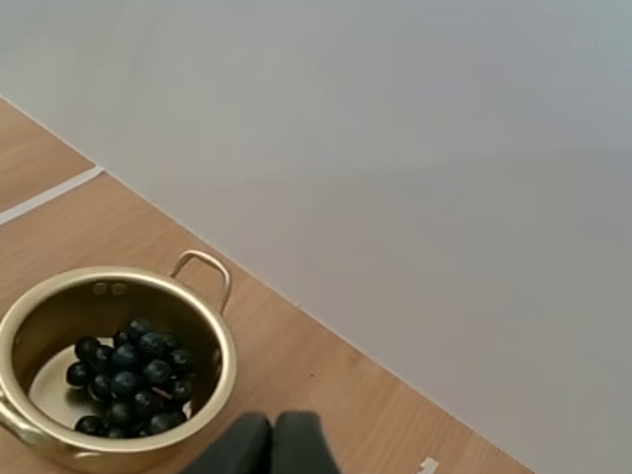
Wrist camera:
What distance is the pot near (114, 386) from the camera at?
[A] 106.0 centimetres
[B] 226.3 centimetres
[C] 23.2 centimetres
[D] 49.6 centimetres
D
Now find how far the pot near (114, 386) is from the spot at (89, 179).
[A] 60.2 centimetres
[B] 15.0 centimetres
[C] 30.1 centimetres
C
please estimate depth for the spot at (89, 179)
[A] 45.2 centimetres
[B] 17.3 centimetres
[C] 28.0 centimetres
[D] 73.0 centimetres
D
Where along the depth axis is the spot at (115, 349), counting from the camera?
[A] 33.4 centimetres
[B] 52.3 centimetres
B
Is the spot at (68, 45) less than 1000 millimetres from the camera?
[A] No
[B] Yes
B
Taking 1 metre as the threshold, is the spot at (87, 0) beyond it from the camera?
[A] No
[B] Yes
A
